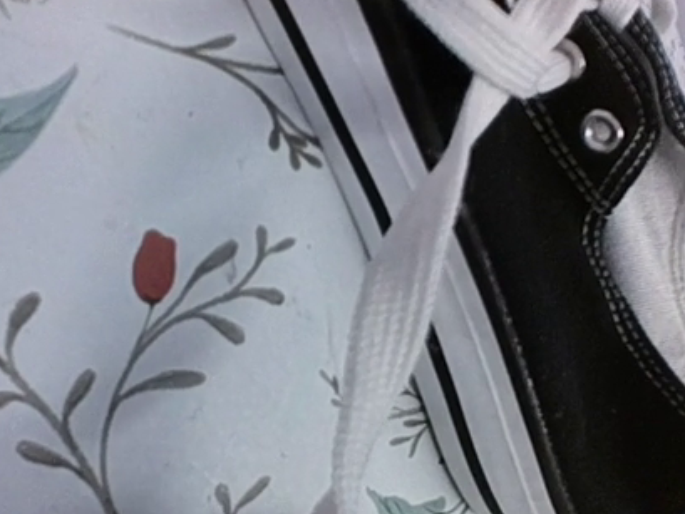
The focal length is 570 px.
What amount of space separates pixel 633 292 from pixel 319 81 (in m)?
0.087

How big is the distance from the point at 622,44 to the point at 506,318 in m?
0.063

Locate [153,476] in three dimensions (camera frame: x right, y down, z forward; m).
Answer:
(-0.028, 0.033, 0.078)

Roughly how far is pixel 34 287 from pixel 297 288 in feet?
0.157

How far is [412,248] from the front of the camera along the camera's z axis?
0.266 ft

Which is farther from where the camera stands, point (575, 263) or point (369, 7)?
point (575, 263)

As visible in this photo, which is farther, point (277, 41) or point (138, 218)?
point (277, 41)

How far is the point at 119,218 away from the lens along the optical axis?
0.081m

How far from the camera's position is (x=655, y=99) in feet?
0.343

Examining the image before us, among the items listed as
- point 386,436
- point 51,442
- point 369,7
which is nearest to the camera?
point 51,442

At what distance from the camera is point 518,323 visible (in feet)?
0.346

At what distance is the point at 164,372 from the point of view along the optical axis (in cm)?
8.3

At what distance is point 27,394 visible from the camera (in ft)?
0.221

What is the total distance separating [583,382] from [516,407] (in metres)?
0.019

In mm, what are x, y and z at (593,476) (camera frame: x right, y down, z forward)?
(58, 49, 116)

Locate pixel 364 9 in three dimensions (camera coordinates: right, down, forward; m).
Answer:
(0.004, -0.042, 0.091)

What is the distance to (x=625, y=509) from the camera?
4.58 inches

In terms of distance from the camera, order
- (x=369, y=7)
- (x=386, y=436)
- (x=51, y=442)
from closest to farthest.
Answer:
(x=51, y=442) < (x=369, y=7) < (x=386, y=436)

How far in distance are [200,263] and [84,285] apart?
0.066ft

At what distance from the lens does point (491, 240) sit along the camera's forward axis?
103mm

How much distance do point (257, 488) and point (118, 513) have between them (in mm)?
26

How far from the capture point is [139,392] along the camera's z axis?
0.261 ft

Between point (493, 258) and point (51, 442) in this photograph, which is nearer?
point (51, 442)
